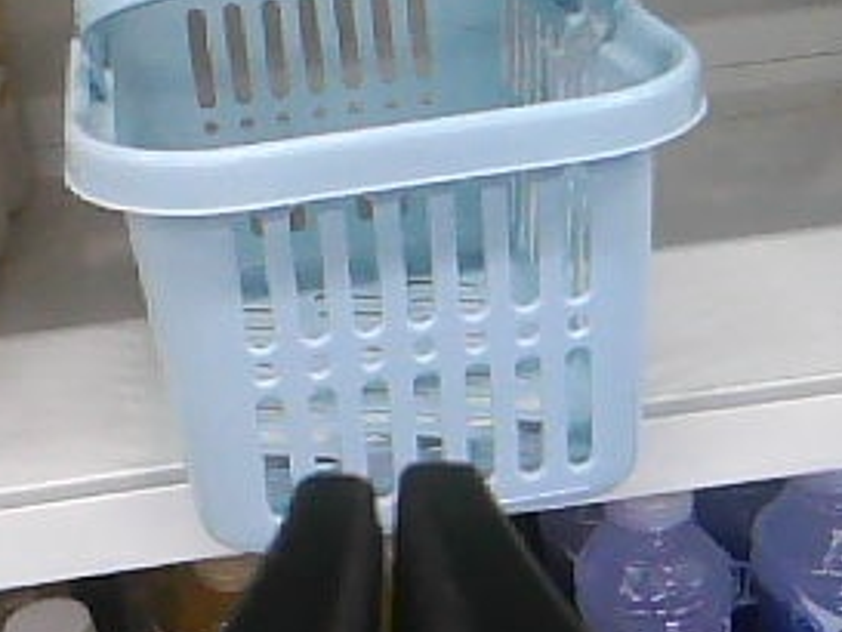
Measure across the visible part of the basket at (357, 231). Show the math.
Physical span ~ 15.9 cm
Opposite edges: (136, 263), (652, 189)
Apparent span = sqrt((652 - 136)**2 + (263 - 189)**2) = 521 px
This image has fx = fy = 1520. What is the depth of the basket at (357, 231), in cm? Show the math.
Distance from the camera = focal length * physical span / apparent span = 1520 * 15.9 / 521 = 46.4 cm
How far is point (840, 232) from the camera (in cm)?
70.5
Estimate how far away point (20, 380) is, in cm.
63.6
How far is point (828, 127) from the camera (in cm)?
83.0
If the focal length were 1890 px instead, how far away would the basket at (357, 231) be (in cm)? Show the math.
Distance from the camera = focal length * physical span / apparent span = 1890 * 15.9 / 521 = 57.7 cm
